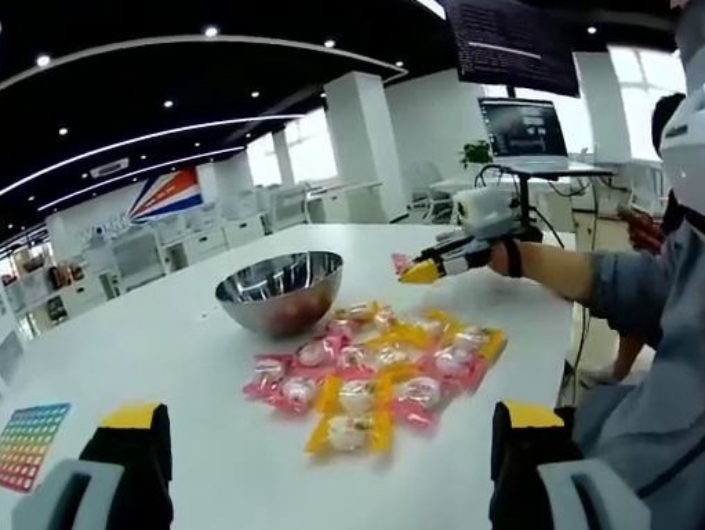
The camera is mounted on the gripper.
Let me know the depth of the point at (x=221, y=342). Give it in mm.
431
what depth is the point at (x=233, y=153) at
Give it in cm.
580.5
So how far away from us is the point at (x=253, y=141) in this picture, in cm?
569.3
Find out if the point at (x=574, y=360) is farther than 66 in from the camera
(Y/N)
N
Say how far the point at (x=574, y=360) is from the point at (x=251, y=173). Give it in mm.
6337
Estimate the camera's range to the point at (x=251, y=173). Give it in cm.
588.6
